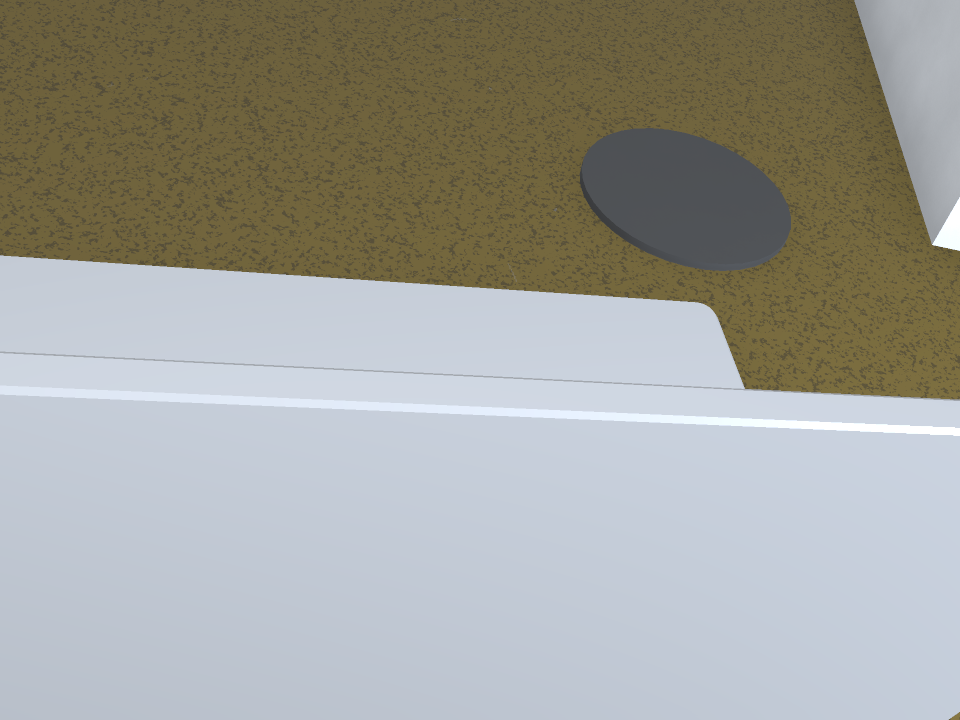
which farther the laptop at (450, 510) vs the coaster at (685, 199): coaster
which farther the spot at pixel (936, 390) vs the spot at pixel (359, 16): spot at pixel (359, 16)
which farther the spot at pixel (500, 323) vs the spot at pixel (923, 312): spot at pixel (923, 312)
the spot at pixel (654, 325) distance from viewpoint (centimeters): 53.3
the spot at pixel (907, 387) depth (centimeters): 55.8
